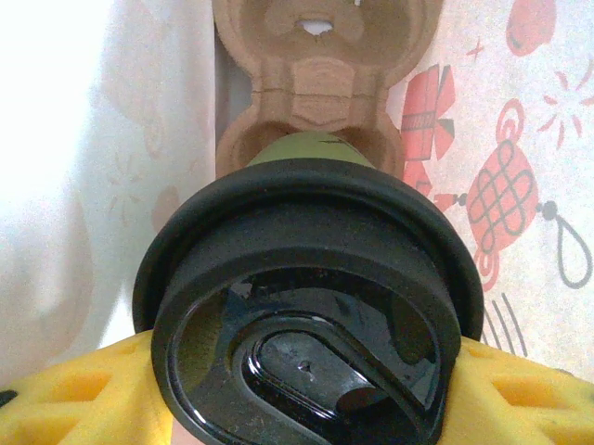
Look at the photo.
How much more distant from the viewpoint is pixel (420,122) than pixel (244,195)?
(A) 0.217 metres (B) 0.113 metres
(B)
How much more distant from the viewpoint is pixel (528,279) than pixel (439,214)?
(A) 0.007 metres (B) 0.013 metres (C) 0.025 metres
(C)
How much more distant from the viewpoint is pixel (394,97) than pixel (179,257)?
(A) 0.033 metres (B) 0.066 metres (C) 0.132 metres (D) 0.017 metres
(C)
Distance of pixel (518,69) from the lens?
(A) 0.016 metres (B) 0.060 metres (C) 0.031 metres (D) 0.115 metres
(D)
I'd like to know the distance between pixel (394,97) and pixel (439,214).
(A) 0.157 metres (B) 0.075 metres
(A)
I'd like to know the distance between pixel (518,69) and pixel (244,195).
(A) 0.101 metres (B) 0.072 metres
(A)
